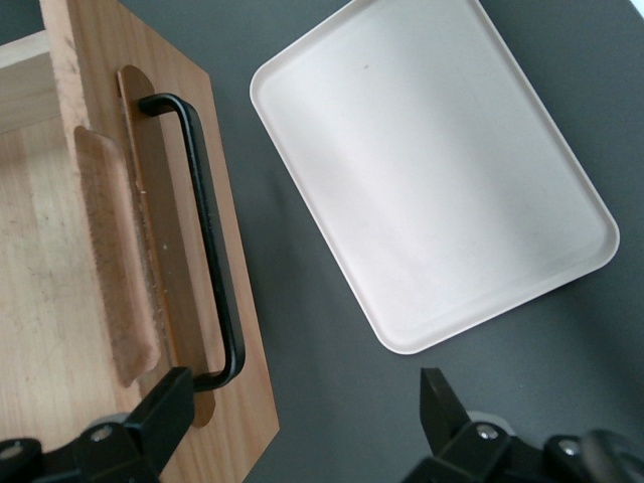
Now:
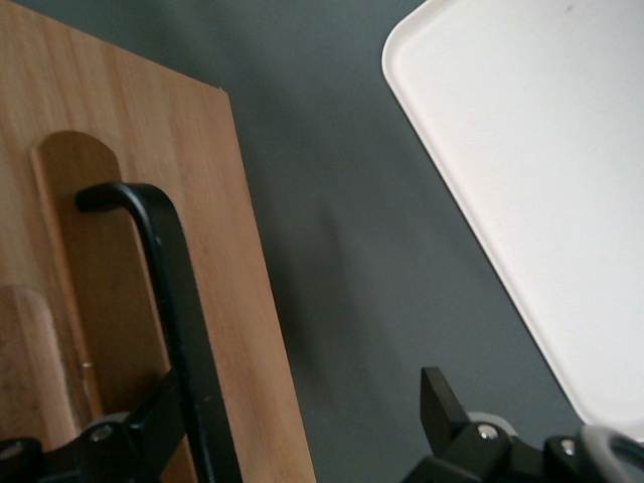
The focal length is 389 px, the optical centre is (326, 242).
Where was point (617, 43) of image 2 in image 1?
[393, 91]
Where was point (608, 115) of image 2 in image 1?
[390, 135]
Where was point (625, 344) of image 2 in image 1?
[407, 289]
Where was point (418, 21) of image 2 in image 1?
[274, 66]
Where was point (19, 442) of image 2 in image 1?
on the gripper
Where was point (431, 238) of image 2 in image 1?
[284, 219]
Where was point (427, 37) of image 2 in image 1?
[280, 77]
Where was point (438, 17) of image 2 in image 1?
[288, 64]
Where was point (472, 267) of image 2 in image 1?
[312, 239]
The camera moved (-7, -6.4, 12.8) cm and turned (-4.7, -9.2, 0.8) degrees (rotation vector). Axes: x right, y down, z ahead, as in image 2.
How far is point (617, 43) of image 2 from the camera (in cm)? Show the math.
In image 1: (393, 91)
Lens distortion: small
Without the rotation = (393, 91) rotated by (4.7, 9.2, -0.8) degrees = (461, 44)
Disparity in x = 461 - 617 = -156 px
Pixels from centre = 461 - 326 = 135 px
Depth = (focal length * move right - pixels from centre * move ahead) / disparity = (389 * (-7) - 135 * 12.8) / (-156) = (-2723 - 1728) / (-156) = -4451 / (-156) = 28.5 cm
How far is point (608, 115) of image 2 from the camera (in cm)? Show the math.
In image 1: (390, 135)
Lens distortion: small
Without the rotation = (390, 135) rotated by (4.7, 9.2, -0.8) degrees = (457, 93)
Disparity in x = 457 - 608 = -151 px
Pixels from centre = 457 - 326 = 131 px
Depth = (focal length * move right - pixels from centre * move ahead) / disparity = (389 * (-7) - 131 * 12.8) / (-151) = (-2723 - 1676.8) / (-151) = -4399.8 / (-151) = 29.1 cm
